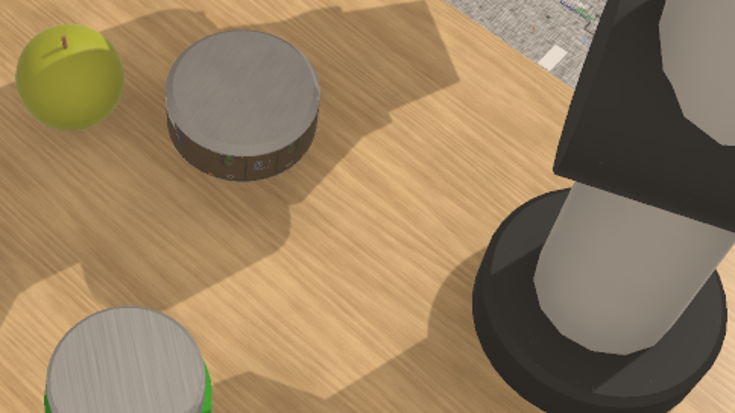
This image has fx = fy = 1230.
(1) the depth at the surface at (643, 305)? Report lengths in inches.
Solution: 22.3
(2) Which one is less deep in the scene, the surface at (175, 213) or the surface at (705, 189)?
Solution: surface at (705, 189)
(3) How far back from the lens is the surface at (257, 5)? Report lengths in inches.
Solution: 29.2
(4) The surface at (647, 87) is how far from the camera? Report lengths in inches.
Solution: 17.7
